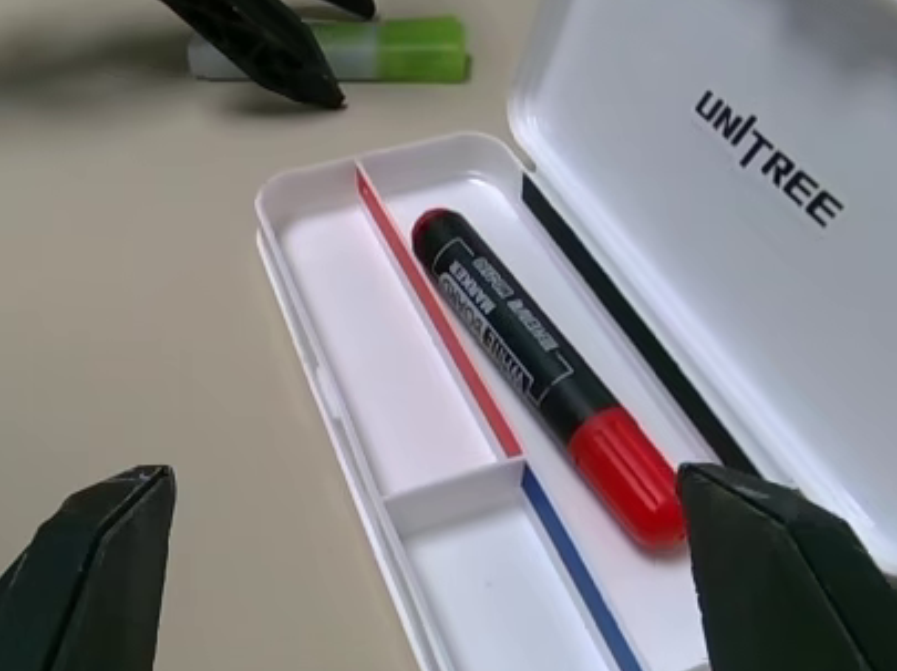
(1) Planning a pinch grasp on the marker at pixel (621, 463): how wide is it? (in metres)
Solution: about 0.018m
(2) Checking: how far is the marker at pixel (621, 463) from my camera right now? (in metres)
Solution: about 0.198m
